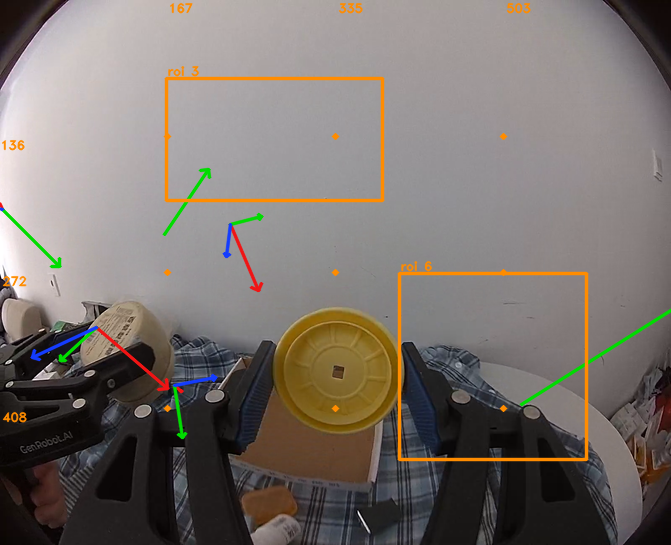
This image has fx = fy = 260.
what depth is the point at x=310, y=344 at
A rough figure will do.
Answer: 11 cm
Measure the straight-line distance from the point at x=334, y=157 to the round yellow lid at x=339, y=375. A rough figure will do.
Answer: 35 cm
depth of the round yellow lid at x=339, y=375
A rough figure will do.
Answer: 10 cm
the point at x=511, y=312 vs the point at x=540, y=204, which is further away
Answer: The point at x=511, y=312
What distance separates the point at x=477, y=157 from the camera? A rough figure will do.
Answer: 33 cm
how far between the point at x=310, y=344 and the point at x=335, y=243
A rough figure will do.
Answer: 32 cm
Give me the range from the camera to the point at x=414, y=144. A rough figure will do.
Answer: 34 cm
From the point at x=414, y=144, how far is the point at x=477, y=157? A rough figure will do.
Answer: 11 cm
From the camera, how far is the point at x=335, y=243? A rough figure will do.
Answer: 41 cm
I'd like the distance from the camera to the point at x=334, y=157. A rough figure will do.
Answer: 37 cm
